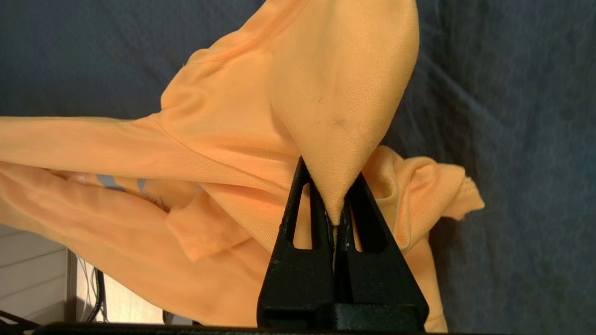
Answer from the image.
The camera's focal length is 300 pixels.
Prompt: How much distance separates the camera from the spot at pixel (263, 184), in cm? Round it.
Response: The range from the camera to the spot at pixel (263, 184) is 17 centimetres.

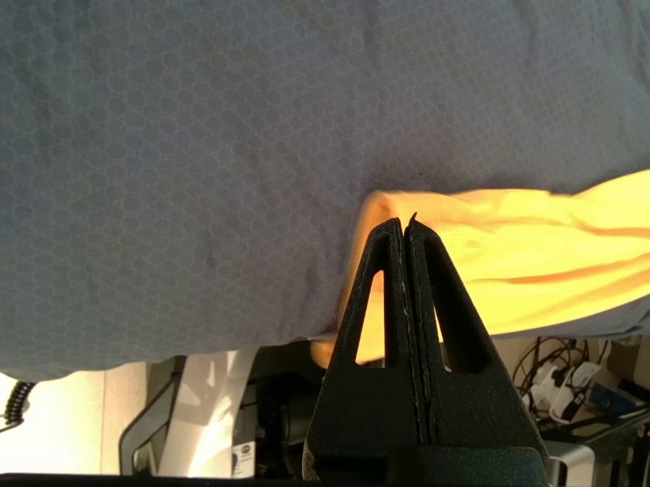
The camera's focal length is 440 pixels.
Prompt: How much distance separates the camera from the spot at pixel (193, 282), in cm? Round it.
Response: The range from the camera to the spot at pixel (193, 282) is 23 centimetres.

